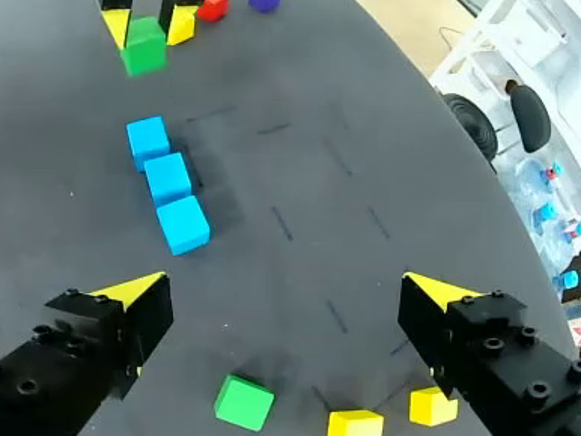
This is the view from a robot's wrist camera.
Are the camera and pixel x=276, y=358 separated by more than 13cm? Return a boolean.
true
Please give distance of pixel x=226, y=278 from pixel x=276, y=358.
7.2cm
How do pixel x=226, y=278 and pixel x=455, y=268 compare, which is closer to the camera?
pixel x=226, y=278
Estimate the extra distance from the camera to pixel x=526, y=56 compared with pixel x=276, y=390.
73.2cm
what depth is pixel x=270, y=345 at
22.8cm
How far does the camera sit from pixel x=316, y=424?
21.2cm
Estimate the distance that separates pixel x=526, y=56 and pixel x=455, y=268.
127.9cm
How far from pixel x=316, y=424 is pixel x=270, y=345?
7.8cm
